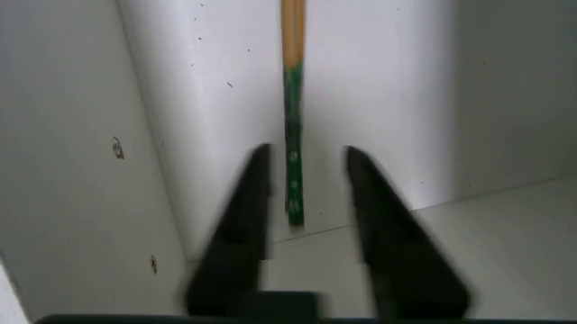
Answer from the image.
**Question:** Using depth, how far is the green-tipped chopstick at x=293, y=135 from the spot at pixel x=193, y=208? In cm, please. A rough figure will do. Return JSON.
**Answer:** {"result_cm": 9}

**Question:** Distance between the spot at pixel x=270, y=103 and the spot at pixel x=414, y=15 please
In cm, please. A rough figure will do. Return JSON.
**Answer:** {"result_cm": 11}

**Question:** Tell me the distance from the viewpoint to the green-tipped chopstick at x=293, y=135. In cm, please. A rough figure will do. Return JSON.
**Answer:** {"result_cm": 20}

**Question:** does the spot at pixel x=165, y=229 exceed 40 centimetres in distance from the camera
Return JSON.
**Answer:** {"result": false}

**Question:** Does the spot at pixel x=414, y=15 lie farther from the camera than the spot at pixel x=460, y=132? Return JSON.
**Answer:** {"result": false}

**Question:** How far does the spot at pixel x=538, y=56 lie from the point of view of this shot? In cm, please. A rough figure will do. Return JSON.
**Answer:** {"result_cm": 21}

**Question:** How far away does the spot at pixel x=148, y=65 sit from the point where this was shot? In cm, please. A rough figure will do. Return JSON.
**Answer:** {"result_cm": 18}

